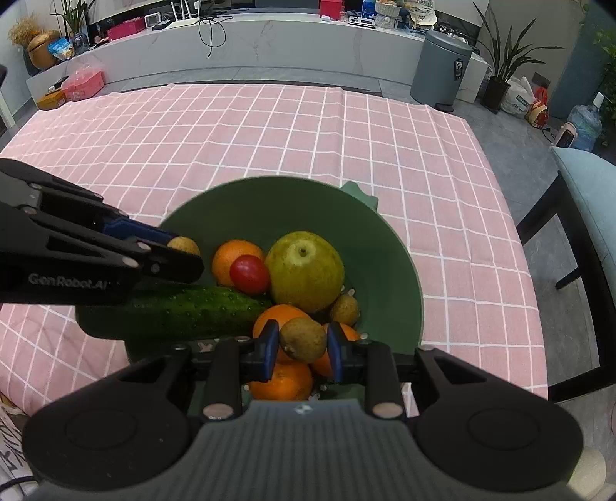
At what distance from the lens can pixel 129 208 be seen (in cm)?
26.8

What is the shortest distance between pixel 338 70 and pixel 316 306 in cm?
161.9

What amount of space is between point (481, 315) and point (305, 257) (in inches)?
6.97

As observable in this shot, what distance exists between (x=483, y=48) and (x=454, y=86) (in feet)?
1.898

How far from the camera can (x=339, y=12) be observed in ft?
3.750

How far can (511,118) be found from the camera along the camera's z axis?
4.534 ft

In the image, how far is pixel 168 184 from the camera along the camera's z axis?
28.8 centimetres

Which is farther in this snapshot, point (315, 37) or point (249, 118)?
point (315, 37)

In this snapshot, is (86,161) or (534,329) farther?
(86,161)

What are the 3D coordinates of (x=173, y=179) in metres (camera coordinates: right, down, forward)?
(-0.149, -0.091, 0.292)

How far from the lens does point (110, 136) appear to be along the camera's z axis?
1.133 feet

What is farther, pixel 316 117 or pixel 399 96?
pixel 399 96

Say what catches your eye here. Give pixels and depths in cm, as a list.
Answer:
- large yellow-green pear [304, 270]: 17.4 cm
- grey bin [439, 73]: 107.1 cm
- pink checked tablecloth [270, 131]: 34.4 cm
- green bowl [385, 247]: 18.9 cm
- red tomato [249, 274]: 18.1 cm
- cucumber [185, 314]: 14.4 cm

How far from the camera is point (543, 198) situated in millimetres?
430

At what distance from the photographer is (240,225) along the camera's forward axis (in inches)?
8.67

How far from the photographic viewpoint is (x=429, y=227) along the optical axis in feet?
0.898

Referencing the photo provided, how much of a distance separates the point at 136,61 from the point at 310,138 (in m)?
1.854

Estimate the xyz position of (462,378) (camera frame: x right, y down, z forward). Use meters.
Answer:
(0.045, 0.034, 0.068)
